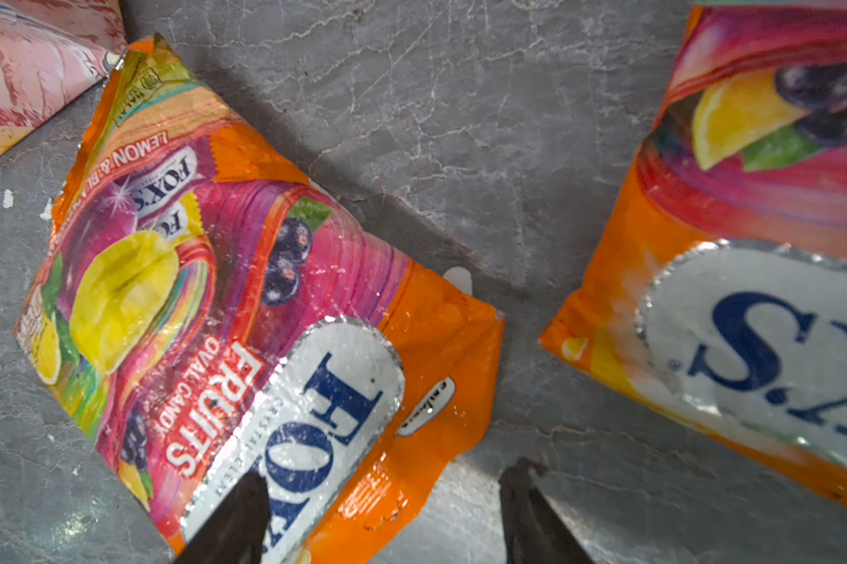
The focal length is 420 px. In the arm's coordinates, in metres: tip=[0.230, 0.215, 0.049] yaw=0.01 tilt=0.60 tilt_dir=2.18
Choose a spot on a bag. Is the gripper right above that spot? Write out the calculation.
Bag: pixel (233, 337)
Where the gripper would land: (407, 455)
Gap right in the picture ≈ -0.046 m
Gap up in the picture ≈ 0.030 m
Picture right, in the arm's axes = (cos(yaw), sin(yaw)) = (cos(0.01), sin(0.01)) = (1.000, 0.010)
Picture up, in the arm's axes = (-sin(yaw), cos(yaw)) = (-0.010, 1.000)
Move = gap right × picture right + gap up × picture up = -0.046 × (1.000, 0.010) + 0.030 × (-0.010, 1.000) = (-0.046, 0.030) m
Target = tip + move = (0.230, 0.215) + (-0.046, 0.030) = (0.184, 0.245) m
Length of the move = √((-0.046)² + 0.030²) = 0.055 m
Lined up (within 0.02 m)? 0.055 ≥ 0.02, so no
